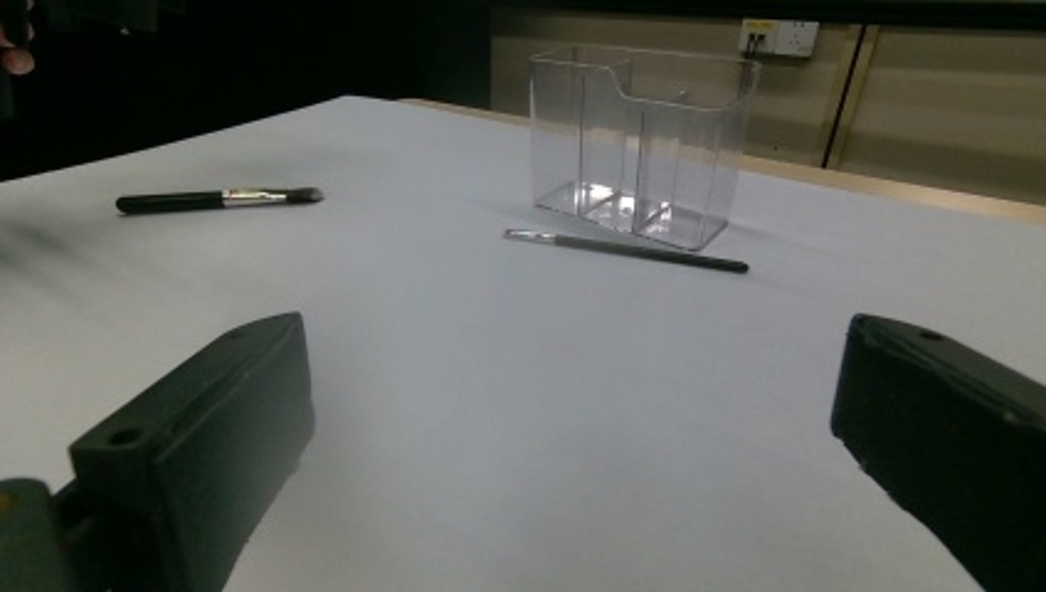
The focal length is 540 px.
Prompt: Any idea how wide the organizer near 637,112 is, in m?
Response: 0.130 metres

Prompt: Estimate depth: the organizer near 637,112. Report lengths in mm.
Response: 301 millimetres

